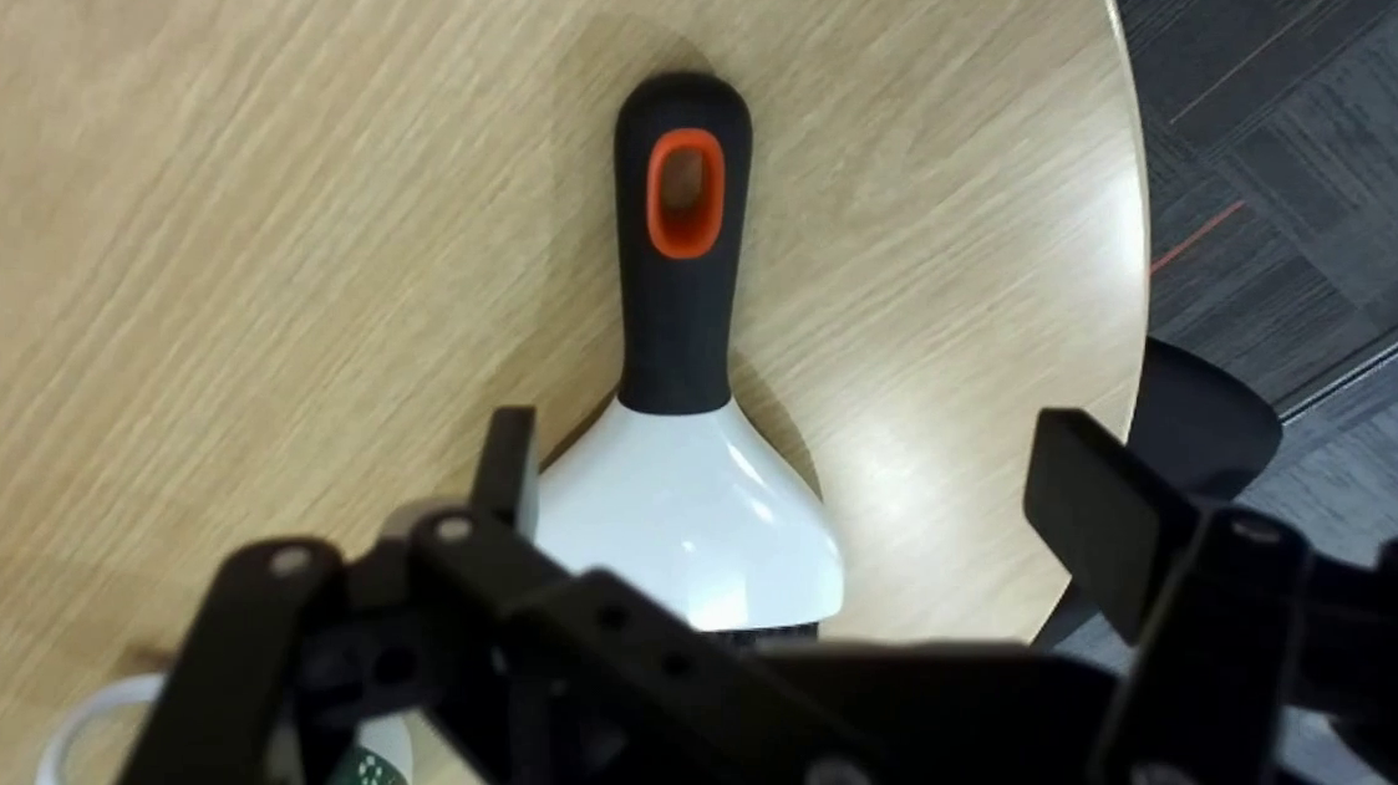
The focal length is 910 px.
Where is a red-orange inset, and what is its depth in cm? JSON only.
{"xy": [686, 227], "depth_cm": 25.2}
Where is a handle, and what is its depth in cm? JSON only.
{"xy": [681, 139], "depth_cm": 23.7}
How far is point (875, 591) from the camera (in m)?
0.40
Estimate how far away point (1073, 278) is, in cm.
29.2
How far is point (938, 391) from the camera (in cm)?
32.3
